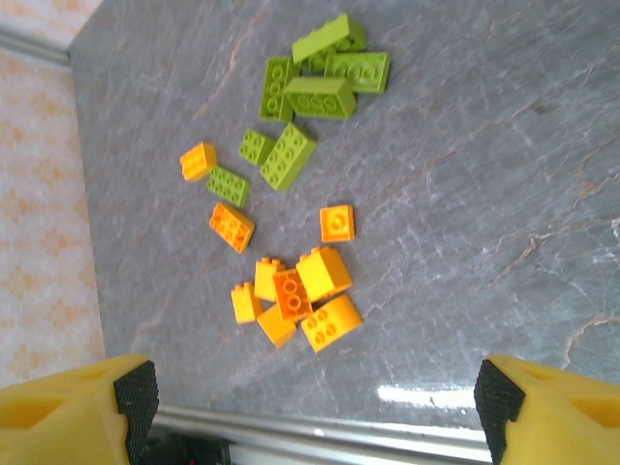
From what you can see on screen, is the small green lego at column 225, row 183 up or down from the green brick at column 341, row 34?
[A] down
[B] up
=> [A]
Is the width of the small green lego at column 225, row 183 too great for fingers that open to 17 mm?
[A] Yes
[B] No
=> [A]
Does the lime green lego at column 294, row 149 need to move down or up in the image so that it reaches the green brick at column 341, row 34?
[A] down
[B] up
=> [B]
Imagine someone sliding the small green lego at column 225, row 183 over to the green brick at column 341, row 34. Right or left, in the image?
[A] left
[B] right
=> [B]
